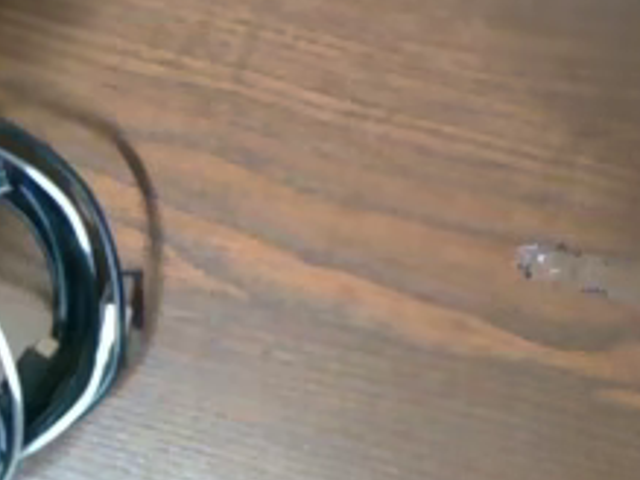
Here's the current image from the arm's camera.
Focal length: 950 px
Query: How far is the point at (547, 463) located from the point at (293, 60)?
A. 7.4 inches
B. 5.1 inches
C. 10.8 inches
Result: A
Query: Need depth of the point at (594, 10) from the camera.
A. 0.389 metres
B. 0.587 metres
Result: A
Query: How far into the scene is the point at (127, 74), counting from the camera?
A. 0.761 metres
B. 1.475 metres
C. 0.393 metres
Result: C
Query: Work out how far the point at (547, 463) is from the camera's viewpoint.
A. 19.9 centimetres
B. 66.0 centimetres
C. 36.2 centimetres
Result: C
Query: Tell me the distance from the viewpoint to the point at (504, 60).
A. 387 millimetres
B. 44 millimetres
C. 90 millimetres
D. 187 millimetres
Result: A
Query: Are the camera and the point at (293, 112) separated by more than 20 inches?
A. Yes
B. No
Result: B
